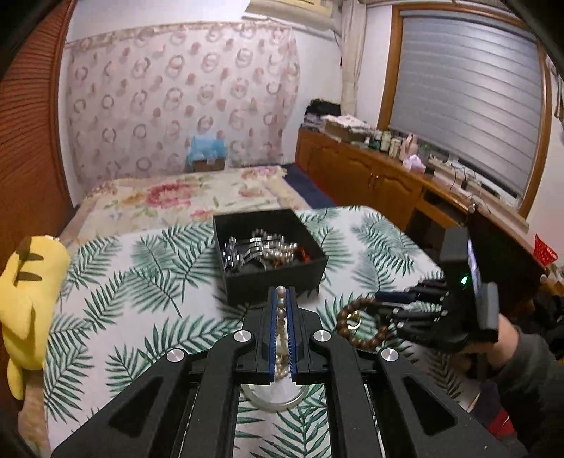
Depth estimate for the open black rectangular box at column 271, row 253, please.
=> 32 cm
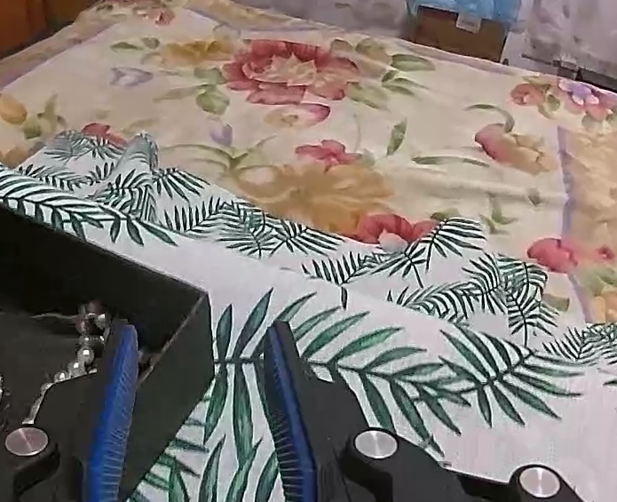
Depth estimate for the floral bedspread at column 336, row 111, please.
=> 98 cm
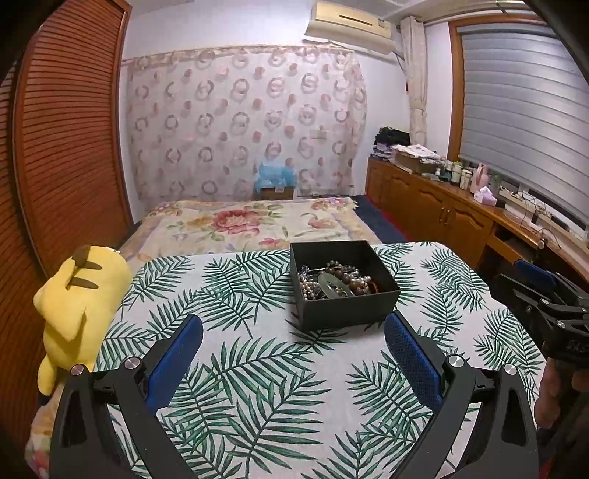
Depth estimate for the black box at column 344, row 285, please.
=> 33 cm
